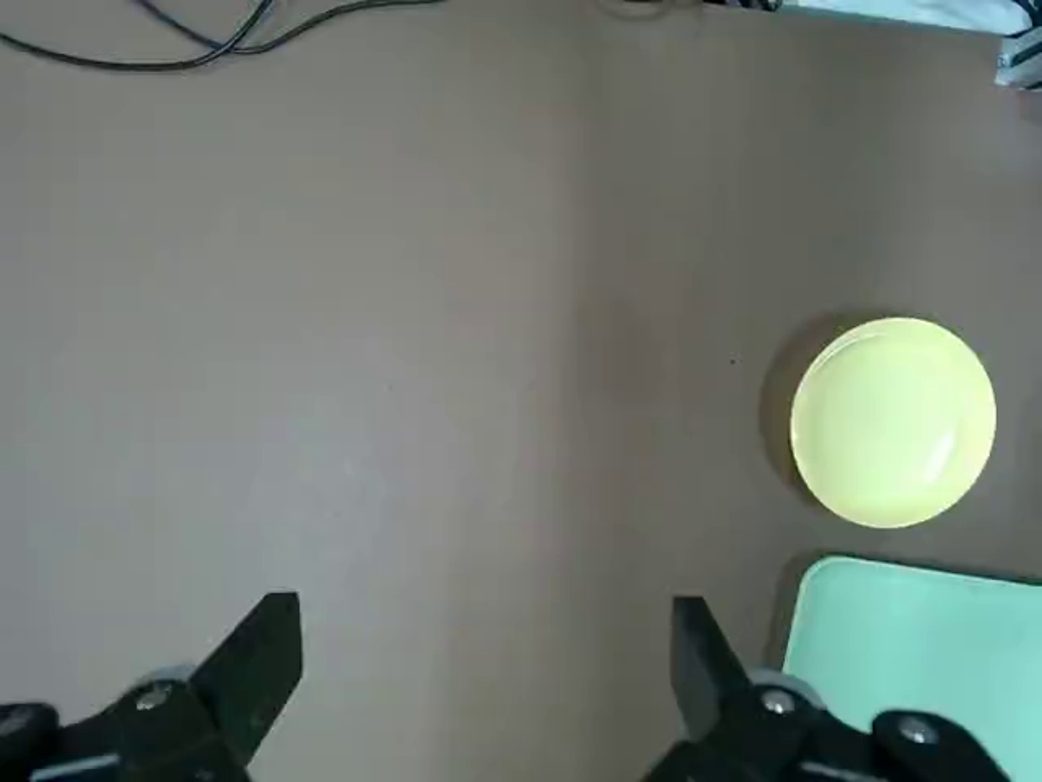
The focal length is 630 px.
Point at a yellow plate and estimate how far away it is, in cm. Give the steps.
Location: (891, 427)
Endpoints: (818, 497), (967, 347)
Size in the image = sqrt((967 - 818)^2 + (497 - 347)^2) = 211 px
Real size ≈ 18.4 cm
Depth = focal length * real size / size in the image = 630 * 18.4 / 211 = 54.9 cm
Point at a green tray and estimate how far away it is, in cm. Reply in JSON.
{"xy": [884, 636], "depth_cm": 58.0}
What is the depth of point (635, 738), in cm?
58.0
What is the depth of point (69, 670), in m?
0.552
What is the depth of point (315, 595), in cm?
55.6
